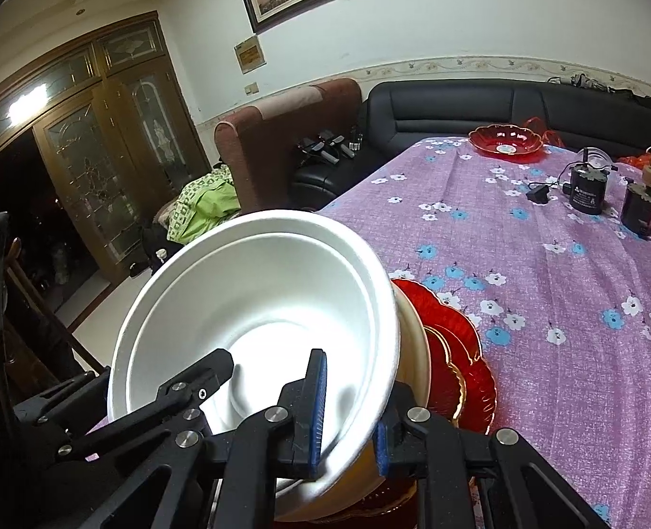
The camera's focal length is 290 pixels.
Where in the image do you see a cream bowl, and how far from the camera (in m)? (415, 334), 0.12 m
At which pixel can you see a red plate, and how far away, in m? (460, 357), 0.16 m
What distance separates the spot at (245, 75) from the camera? 2.12 m
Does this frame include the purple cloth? yes
